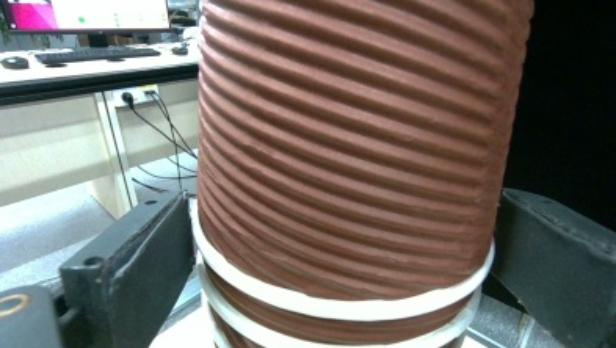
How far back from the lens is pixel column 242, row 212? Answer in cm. It's roughly 6.2 centimetres from the lens.
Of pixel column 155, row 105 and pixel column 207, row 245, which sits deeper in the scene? The farther one is pixel column 155, row 105.
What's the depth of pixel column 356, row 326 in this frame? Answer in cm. Estimated at 6.2 centimetres.
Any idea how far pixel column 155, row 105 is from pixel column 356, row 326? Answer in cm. Around 150.9 centimetres, point to point.
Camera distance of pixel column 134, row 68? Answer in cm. 88.6 centimetres from the camera.
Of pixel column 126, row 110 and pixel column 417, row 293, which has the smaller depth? Pixel column 417, row 293, it seems.
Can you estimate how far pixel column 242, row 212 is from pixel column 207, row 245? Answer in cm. My estimate is 1.6 centimetres.
